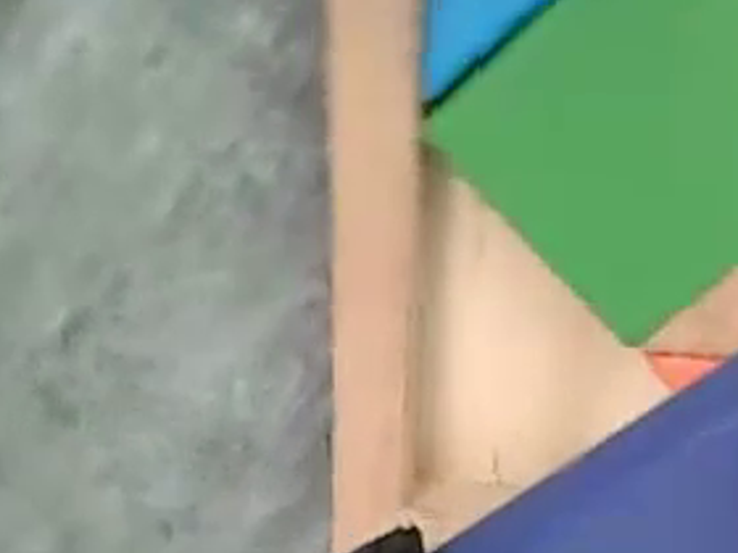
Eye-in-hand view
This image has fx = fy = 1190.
> Depth to the spot at pixel (x=631, y=293), please.
(A) 0.38 m (B) 0.15 m (C) 0.09 m (D) 0.23 m
(B)
> please estimate depth for the spot at pixel (x=9, y=75)
(A) 0.11 m (B) 0.15 m
(B)
> Let me check the distance from the spot at pixel (x=9, y=75) to the spot at pixel (x=196, y=364).
(A) 0.02 m (B) 0.04 m
(B)
> Depth of the spot at pixel (x=341, y=538) from the viewer?
(A) 0.16 m (B) 0.04 m (C) 0.10 m (D) 0.06 m
(A)
> For this image, determine the depth of the spot at pixel (x=288, y=225).
(A) 0.15 m (B) 0.29 m
(A)
